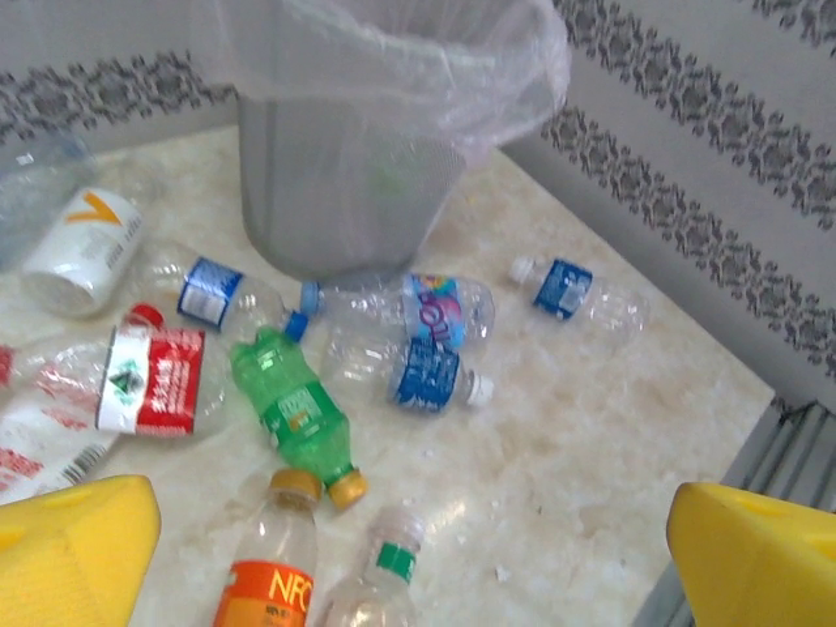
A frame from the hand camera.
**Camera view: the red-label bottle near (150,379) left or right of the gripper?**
Left, that's it.

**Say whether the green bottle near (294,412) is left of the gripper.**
yes

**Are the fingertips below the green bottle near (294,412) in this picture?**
Yes.

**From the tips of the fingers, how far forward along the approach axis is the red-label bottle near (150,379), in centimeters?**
25.3 cm from the fingertips.

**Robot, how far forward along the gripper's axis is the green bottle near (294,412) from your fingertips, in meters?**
0.256 m or so.

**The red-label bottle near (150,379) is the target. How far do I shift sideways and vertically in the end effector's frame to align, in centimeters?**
Shift 19.6 cm left and 13.8 cm down.

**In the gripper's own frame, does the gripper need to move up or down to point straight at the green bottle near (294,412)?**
It's down.

